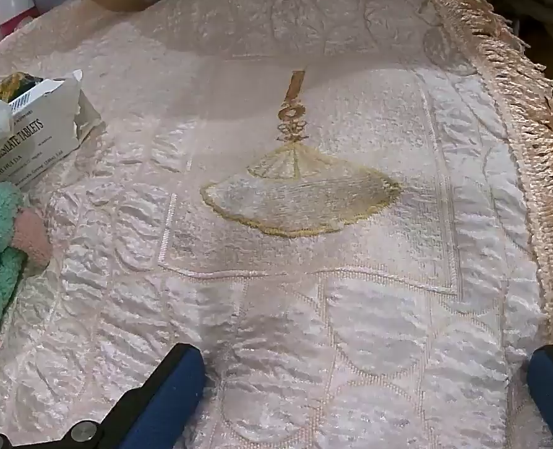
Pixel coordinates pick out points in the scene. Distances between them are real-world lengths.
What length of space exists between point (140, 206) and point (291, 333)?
0.082 meters

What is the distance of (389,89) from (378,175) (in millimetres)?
48

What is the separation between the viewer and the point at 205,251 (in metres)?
0.124

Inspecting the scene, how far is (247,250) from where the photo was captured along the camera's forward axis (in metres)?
0.120

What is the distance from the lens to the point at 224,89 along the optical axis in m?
0.184

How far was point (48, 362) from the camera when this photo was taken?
0.110 meters

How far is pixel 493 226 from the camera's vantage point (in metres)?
0.104

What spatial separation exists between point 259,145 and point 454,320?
98 mm

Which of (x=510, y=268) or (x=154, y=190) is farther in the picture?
(x=154, y=190)

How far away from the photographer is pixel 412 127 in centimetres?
13.2

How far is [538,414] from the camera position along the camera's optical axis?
2.94 inches

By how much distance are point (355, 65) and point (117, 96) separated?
13.8 centimetres

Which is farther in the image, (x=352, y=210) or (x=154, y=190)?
(x=154, y=190)

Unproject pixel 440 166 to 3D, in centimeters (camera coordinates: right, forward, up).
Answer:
(5.4, 11.9, 2.0)

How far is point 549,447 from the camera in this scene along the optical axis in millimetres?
67

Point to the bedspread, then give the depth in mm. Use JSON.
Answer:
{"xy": [359, 285], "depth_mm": 104}

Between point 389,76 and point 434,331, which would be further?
point 389,76

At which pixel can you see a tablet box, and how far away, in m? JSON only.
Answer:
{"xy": [49, 118], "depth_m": 0.159}

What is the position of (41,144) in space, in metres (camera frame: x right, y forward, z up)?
(-0.118, 0.160, 0.039)
